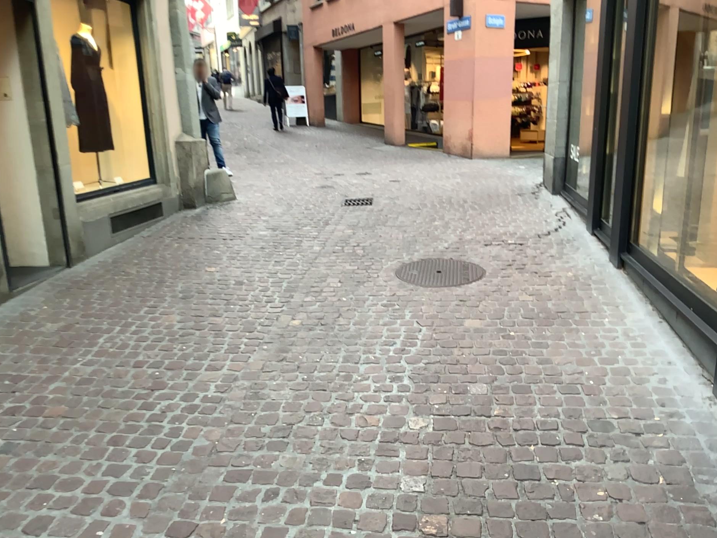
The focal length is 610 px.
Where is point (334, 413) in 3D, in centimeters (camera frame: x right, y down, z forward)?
(-11, 68, 285)

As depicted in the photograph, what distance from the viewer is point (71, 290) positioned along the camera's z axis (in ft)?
15.0

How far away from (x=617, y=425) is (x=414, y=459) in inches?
35.0

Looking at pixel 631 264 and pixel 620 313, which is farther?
pixel 631 264

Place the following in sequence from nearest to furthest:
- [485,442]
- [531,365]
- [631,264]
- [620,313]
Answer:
[485,442] < [531,365] < [620,313] < [631,264]

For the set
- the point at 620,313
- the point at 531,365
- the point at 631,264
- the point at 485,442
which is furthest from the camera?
the point at 631,264

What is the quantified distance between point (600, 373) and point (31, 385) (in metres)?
2.95

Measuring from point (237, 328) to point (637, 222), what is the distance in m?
2.90

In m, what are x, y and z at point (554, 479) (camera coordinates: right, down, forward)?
(0.74, 0.80, 2.30)

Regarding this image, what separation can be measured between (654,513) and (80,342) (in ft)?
10.5

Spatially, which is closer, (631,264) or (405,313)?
(405,313)

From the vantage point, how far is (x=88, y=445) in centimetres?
267

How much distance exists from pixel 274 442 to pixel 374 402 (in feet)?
1.77

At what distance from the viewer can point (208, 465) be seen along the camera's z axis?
2.52 meters

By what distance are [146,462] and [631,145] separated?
3.78 meters

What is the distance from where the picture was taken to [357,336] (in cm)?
368

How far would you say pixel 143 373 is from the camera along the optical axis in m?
3.31

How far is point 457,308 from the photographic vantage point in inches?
158

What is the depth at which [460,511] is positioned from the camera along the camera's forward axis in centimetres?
217

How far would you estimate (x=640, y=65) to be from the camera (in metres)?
4.22

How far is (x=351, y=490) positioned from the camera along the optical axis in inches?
91.0

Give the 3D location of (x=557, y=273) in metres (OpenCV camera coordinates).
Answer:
(1.49, 0.04, 4.54)
